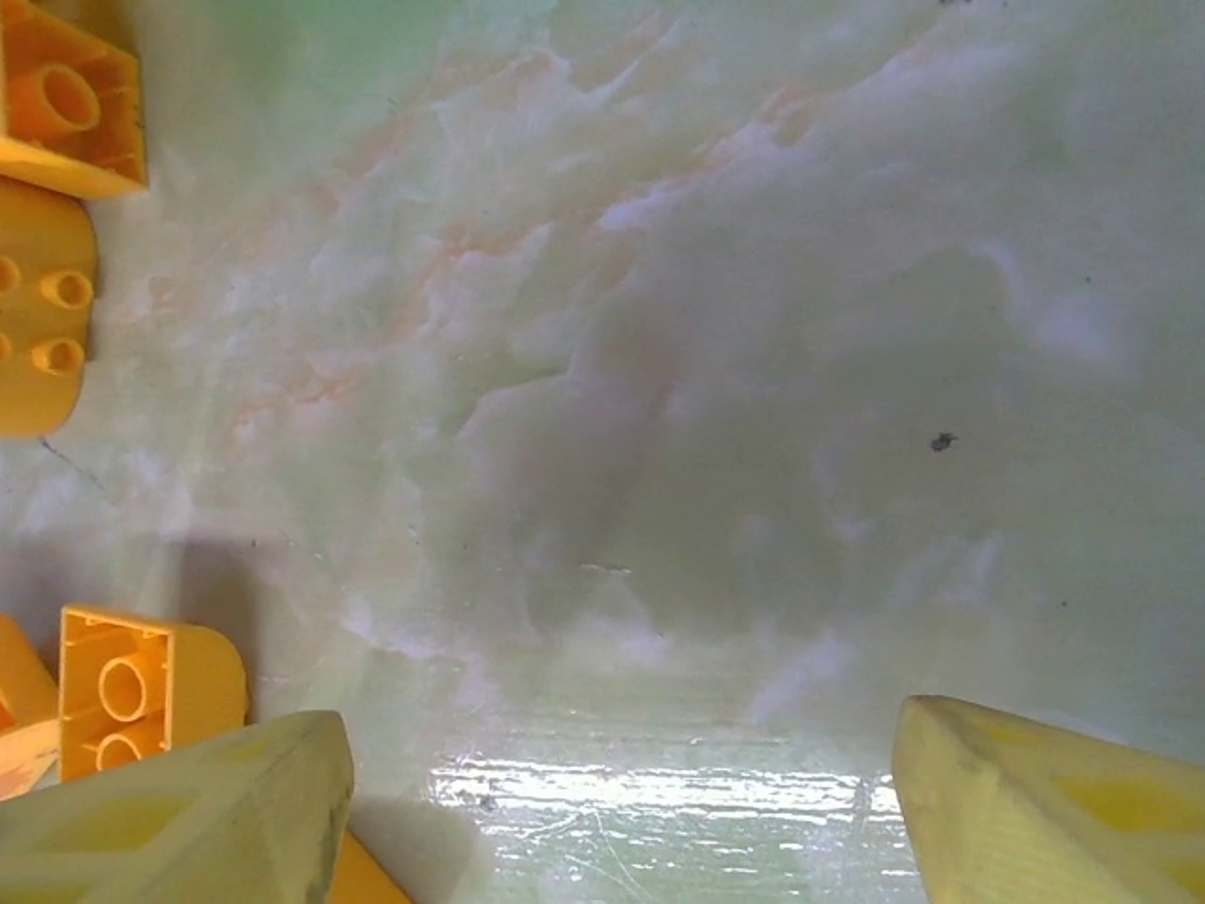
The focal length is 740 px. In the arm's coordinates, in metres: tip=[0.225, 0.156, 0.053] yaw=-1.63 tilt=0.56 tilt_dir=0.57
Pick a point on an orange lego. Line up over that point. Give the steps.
Orange lego: pixel (68, 89)
Where the gripper would land: (701, 654)
Offset right in the image ≈ -0.131 m
Offset up in the image ≈ 0.119 m
Image right, in the arm's axes = (cos(yaw), sin(yaw)) = (cos(-1.63), sin(-1.63)) = (-0.059, -0.998)
Image up, in the arm's axes = (-sin(yaw), cos(yaw)) = (0.998, -0.059)
Move = offset right × image right + offset up × image up = -0.131 × (-0.059, -0.998) + 0.119 × (0.998, -0.059) = (0.126, 0.124) m
Goal = tip + move = (0.225, 0.156) + (0.126, 0.124) = (0.351, 0.280) m
Length of the move = √(0.126² + 0.124²) = 0.177 m
Lined up already (within 0.02 m)? 0.177 ≥ 0.02, so no
